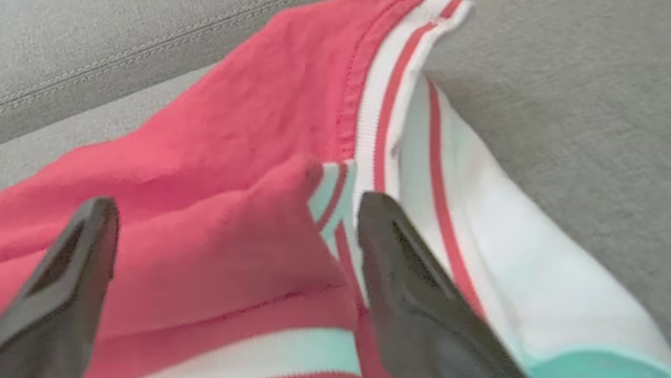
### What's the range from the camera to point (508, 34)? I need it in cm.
26.7cm

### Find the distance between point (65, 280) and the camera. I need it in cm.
8.2cm

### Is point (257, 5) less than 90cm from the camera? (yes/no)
Yes

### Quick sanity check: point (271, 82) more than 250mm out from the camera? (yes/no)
No

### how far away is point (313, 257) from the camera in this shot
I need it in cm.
13.9cm

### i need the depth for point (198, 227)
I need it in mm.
133mm

